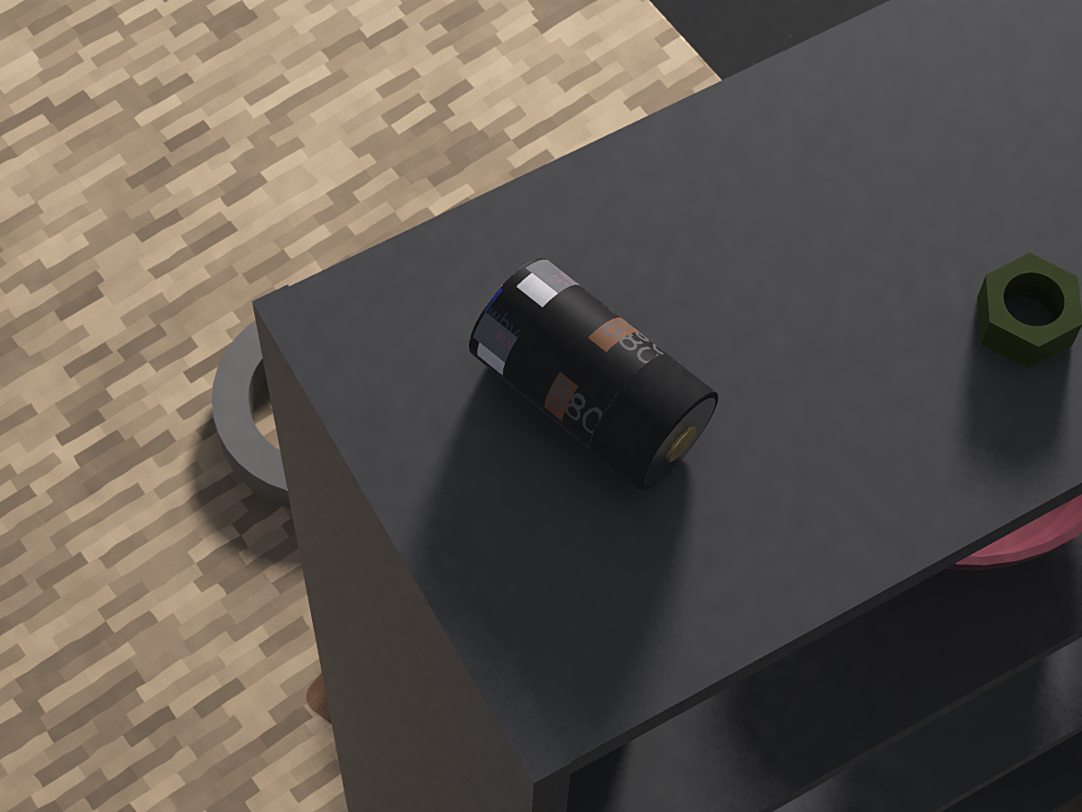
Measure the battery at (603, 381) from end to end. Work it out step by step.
Physical span: about 6.6 cm
Edges: (494, 294), (688, 449)
Apparent span = sqrt((688 - 494)^2 + (449 - 294)^2) = 248 px
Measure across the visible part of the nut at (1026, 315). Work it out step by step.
Physical span: about 2.9 cm
Edges: (1005, 357), (1052, 264)
Apparent span = sqrt((1052 - 1005)^2 + (357 - 264)^2) = 104 px
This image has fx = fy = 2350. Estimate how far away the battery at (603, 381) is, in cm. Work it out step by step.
Distance from the camera = focal length * physical span / apparent span = 2350 * 6.6 / 248 = 62.5 cm
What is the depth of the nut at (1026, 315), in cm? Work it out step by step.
Distance from the camera = focal length * physical span / apparent span = 2350 * 2.9 / 104 = 65.5 cm
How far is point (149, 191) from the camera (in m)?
1.303
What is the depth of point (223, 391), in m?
1.223
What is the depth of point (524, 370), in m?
0.623
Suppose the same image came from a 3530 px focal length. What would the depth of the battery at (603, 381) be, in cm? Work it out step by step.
Distance from the camera = focal length * physical span / apparent span = 3530 * 6.6 / 248 = 93.9 cm
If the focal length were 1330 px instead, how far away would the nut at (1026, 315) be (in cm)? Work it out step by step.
Distance from the camera = focal length * physical span / apparent span = 1330 * 2.9 / 104 = 37.1 cm
